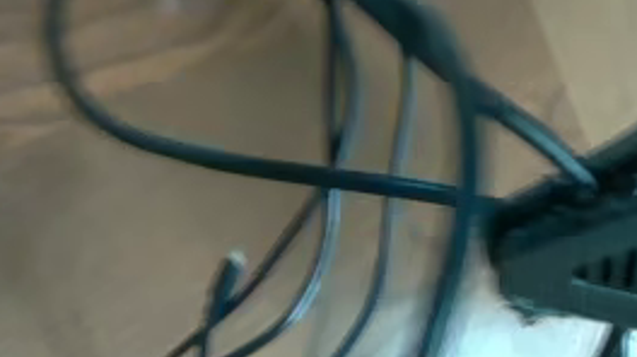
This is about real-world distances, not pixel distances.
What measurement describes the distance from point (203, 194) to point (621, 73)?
0.596m

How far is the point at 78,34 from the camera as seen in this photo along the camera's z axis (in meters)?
0.444

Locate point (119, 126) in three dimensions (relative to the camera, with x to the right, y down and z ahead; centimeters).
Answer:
(-11.2, -2.9, 44.8)

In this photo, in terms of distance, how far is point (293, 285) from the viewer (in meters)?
0.517

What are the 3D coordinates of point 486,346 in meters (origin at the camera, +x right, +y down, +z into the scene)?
(0.145, 0.145, 0.668)

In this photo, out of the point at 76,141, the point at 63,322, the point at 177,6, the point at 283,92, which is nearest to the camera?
the point at 63,322

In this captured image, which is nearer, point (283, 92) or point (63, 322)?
point (63, 322)

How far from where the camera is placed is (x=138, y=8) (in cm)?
48.1

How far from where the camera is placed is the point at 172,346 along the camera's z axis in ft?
1.430

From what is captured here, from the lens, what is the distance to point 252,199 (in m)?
0.511

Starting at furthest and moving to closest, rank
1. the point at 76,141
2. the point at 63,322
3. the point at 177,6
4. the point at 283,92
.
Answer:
the point at 283,92, the point at 177,6, the point at 76,141, the point at 63,322

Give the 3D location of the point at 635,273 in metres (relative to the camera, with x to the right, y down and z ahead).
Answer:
(0.064, 0.019, 0.154)

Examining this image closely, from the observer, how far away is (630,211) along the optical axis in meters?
0.146

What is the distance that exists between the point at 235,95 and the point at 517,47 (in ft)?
1.465

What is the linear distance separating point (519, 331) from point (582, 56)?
1.191ft

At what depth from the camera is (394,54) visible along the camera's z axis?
26.76 inches

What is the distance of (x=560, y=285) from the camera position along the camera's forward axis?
0.510ft

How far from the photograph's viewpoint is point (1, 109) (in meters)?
0.399

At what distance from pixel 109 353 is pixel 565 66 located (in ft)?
2.271

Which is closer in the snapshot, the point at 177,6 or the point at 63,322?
the point at 63,322

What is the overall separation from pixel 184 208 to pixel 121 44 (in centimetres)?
10.2

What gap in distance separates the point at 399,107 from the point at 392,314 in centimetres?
17.8
